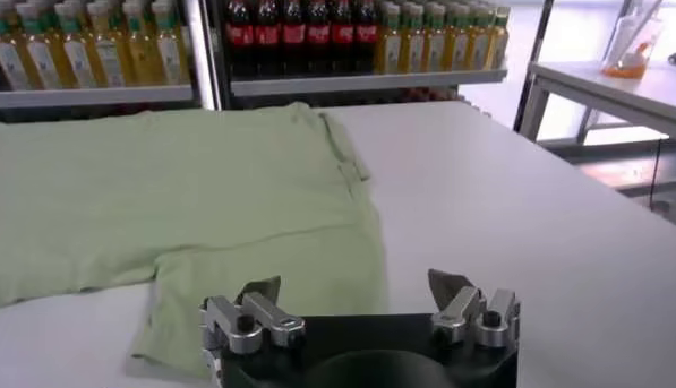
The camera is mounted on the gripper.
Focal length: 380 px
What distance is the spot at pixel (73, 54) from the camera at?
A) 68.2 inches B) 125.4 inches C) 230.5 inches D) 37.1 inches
D
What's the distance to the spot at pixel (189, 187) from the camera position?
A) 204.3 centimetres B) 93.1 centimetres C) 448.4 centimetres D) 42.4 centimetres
D
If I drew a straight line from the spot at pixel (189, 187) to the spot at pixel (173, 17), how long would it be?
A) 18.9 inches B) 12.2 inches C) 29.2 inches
C
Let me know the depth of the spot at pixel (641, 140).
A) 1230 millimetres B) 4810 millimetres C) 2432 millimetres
C
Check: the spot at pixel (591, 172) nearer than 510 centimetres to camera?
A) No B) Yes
B
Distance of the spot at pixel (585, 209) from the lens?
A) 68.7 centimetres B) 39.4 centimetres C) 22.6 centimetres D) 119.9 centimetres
B
